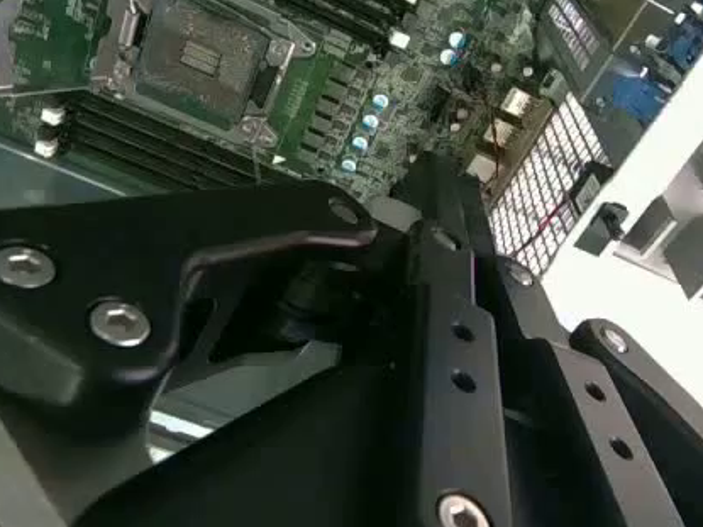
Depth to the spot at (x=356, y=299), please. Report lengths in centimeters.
11 cm
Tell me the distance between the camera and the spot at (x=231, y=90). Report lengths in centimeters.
35 cm
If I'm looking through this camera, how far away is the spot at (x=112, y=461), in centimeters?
7 cm
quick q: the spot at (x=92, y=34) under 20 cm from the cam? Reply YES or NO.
NO
